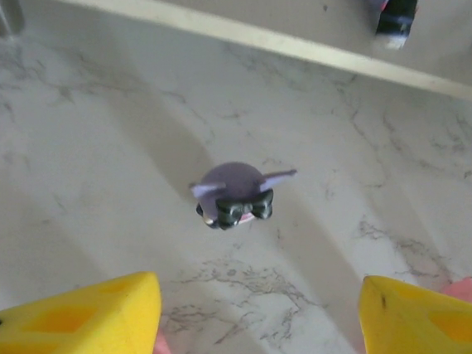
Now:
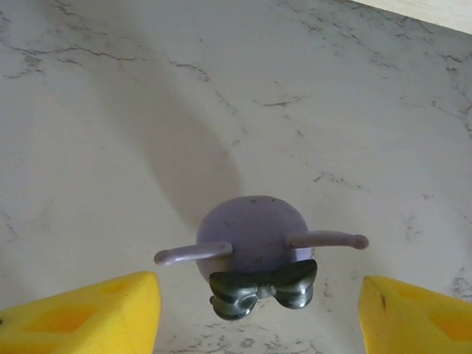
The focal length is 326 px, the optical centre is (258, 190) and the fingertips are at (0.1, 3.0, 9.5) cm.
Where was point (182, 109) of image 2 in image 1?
[170, 121]
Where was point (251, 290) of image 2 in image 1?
[238, 206]
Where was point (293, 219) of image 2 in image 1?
[256, 171]
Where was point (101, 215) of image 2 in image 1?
[122, 192]
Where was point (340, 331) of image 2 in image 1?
[291, 260]
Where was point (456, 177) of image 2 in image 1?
[352, 157]
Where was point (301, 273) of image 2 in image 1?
[264, 195]
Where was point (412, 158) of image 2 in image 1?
[323, 147]
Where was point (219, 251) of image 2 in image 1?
[218, 185]
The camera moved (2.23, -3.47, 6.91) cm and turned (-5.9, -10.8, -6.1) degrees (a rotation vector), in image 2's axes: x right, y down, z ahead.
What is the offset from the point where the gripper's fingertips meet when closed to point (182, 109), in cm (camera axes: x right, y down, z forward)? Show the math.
Same point in image 1: (170, 121)
Lens distortion: small
With the camera's turn undone = (170, 121) rotated by (5.9, 10.8, 6.1) degrees = (241, 82)
Shift in x = 241 - 182 = 59 px
Pixels from centre = 241 - 258 = -17 px
Depth = (focal length * move right - pixels from centre * move ahead) / shift = (326 * 2.23 - (-17) * 6.91) / 59 = (726.98 - (-117.47)) / 59 = 844.45 / 59 = 14.3 cm
Right of the camera = (x - centre x) * depth / focal length = (182 - 258) * 14.3 / 326 = -3.3 cm
Down from the camera = (y - centre y) * depth / focal length = (109 - 190) * 14.3 / 326 = -3.6 cm
From the fingertips = (right, down, depth) - fingertips = (-3.3, -3.6, 14.3) - (0.1, 3.0, 9.5) = (-3.4, -6.6, 4.8) cm
Would the fingertips close on that exact spot? no
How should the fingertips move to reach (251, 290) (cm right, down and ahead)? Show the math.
Same point in image 1: (238, 206)
Lens distortion: small
With the camera's turn undone = (238, 206) rotated by (5.9, 10.8, 6.1) degrees = (300, 173)
Shift in y = 173 - 290 = -117 px
Pixels from centre = 173 - 190 = -17 px
Depth = (focal length * move down - pixels from centre * move ahead) / shift = (326 * (-3.47) - (-17) * 6.91) / (-117) = (-1131.22 - (-117.47)) / (-117) = -1013.75 / (-117) = 8.7 cm
Right of the camera = (x - centre x) * depth / focal length = (251 - 258) * 8.7 / 326 = -0.2 cm
Down from the camera = (y - centre y) * depth / focal length = (290 - 190) * 8.7 / 326 = 2.7 cm
From the fingertips = (right, down, depth) - fingertips = (-0.2, 2.7, 8.7) - (0.1, 3.0, 9.5) = (-0.3, -0.3, -0.8) cm
Would the fingertips close on that exact spot? yes
